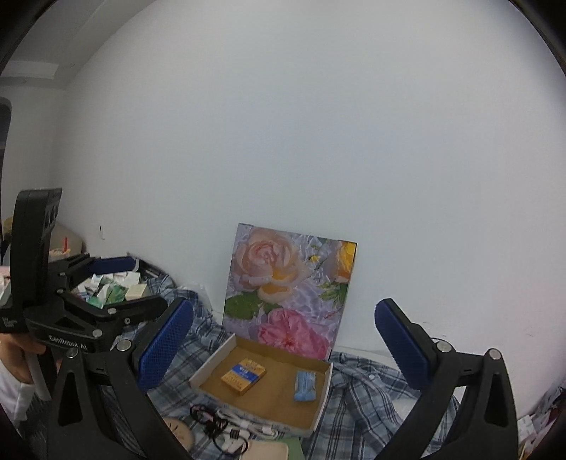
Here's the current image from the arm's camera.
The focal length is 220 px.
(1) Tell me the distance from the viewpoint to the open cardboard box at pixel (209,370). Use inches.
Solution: 14.7 in
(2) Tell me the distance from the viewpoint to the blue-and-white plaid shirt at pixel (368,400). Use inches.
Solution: 12.2 in
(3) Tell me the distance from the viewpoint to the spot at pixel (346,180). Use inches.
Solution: 18.4 in
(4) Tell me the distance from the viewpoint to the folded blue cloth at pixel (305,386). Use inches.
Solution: 13.8 in
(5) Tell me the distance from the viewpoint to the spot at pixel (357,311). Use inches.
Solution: 19.7 in
